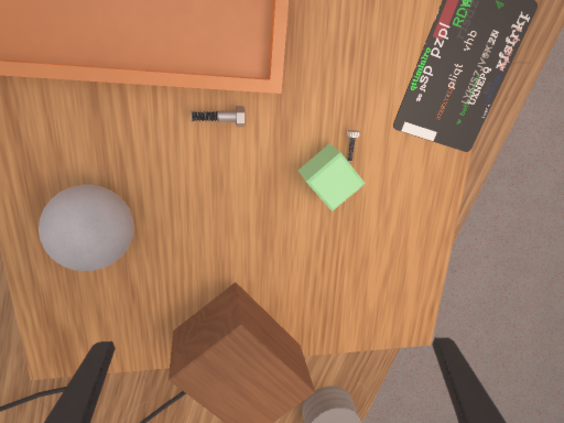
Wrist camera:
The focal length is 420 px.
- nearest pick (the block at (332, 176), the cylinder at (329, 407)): the block
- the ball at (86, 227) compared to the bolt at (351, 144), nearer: the ball
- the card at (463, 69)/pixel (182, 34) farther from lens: the card at (463, 69)
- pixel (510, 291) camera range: 118.1 centimeters
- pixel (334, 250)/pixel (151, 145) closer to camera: pixel (151, 145)
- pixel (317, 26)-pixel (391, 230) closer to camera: pixel (317, 26)
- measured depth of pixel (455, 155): 25.4 centimeters
